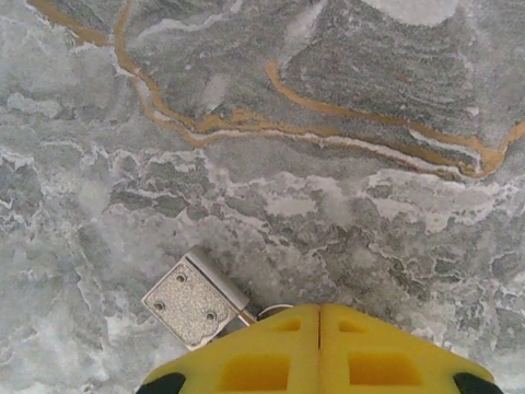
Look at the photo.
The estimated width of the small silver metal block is 1.8cm.
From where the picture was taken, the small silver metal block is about 9.9cm away.
